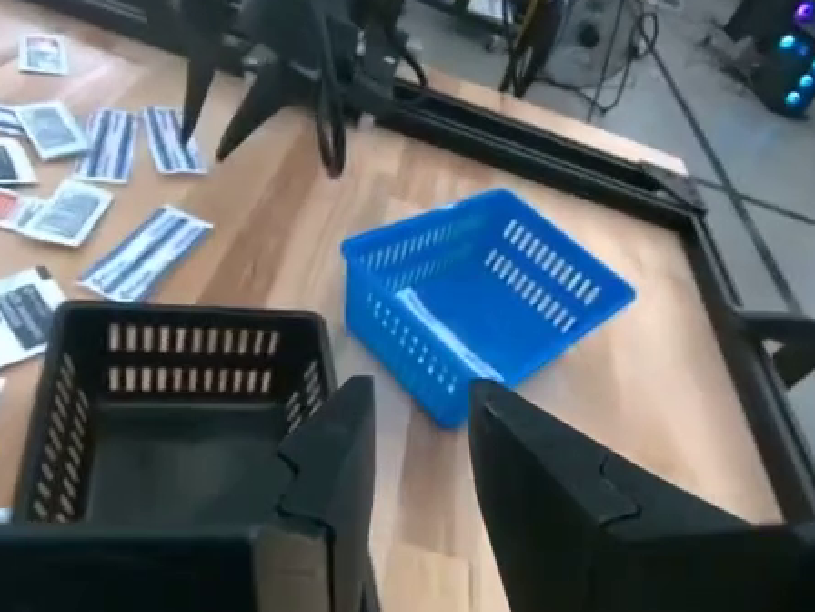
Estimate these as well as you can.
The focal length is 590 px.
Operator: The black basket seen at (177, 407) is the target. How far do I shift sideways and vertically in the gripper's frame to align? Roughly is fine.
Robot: 0.10 m left; 0.09 m down.
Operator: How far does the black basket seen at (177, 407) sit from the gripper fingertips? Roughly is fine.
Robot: 0.20 m.
